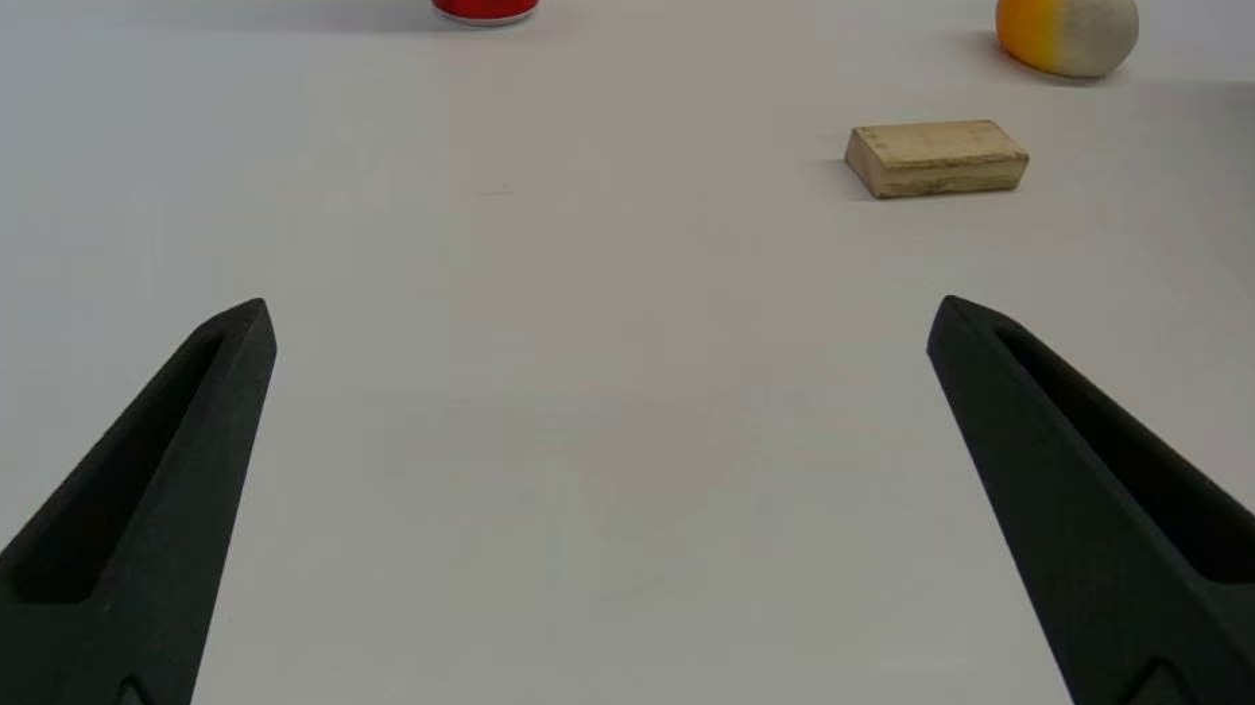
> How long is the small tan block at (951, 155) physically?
Probably 2.6 in.
